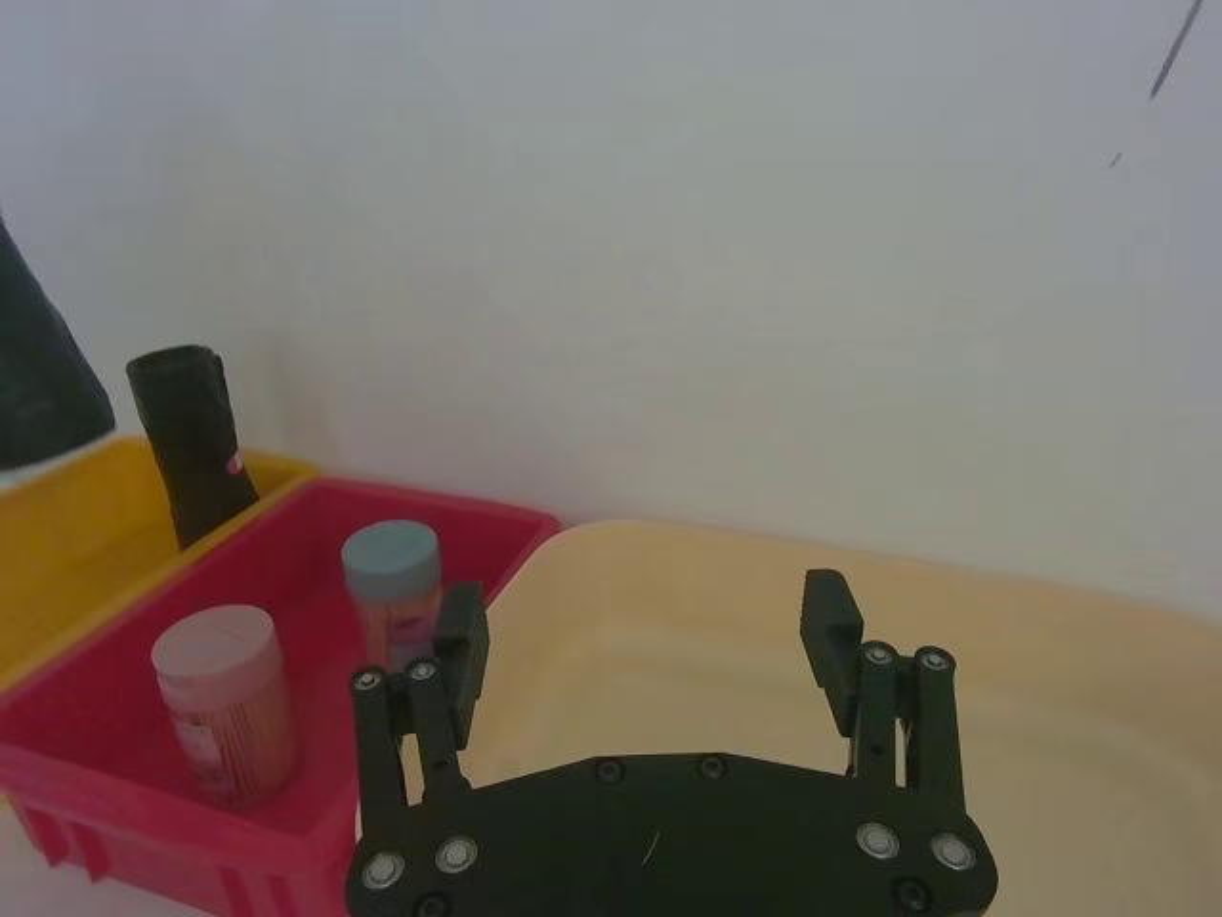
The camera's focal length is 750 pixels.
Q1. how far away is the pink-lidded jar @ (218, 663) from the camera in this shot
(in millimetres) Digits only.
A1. 316

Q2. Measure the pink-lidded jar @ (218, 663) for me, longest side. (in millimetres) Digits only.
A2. 91

